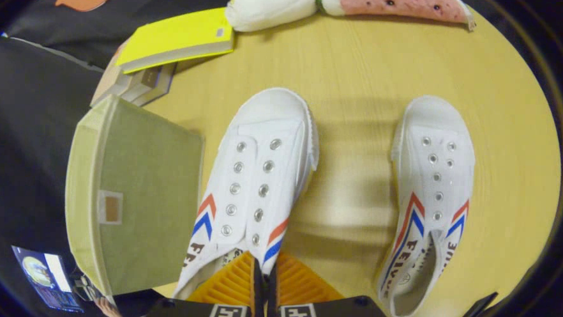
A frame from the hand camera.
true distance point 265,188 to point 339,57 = 25.3 cm
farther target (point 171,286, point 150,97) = point 150,97
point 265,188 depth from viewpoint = 13.2 cm
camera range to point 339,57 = 26.1 cm
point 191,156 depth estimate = 28.5 cm
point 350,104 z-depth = 23.9 cm
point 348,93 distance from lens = 24.3 cm
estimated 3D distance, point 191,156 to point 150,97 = 25.5 cm
